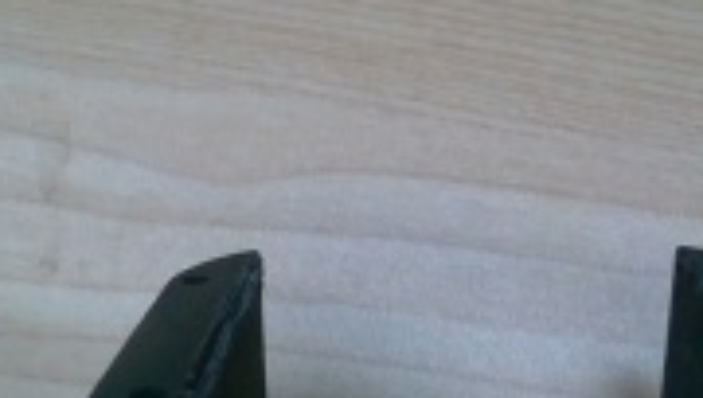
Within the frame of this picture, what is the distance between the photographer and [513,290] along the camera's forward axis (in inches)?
4.65

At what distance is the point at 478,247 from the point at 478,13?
0.151ft

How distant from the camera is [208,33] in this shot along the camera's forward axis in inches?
5.86

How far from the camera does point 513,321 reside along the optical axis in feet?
0.378

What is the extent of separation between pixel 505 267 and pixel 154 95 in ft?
0.211

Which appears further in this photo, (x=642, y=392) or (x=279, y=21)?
(x=279, y=21)

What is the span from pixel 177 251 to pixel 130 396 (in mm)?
60

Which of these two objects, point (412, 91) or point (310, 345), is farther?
point (412, 91)

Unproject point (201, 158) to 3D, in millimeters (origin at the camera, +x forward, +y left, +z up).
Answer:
(134, 23, 6)

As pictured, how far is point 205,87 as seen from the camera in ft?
0.466

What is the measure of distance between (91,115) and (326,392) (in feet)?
0.203

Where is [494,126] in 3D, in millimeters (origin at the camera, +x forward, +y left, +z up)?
(134, -23, 11)

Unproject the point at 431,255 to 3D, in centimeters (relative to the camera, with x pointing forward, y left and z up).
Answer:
(12.2, -1.2, -0.8)

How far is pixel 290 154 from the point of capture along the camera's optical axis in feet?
0.439

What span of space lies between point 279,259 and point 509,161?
0.038 metres

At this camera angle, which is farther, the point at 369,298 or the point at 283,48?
the point at 283,48

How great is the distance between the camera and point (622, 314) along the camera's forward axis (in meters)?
0.115

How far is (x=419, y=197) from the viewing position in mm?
127

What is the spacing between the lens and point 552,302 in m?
0.117

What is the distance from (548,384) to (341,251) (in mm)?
35

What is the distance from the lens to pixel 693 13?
0.469 ft
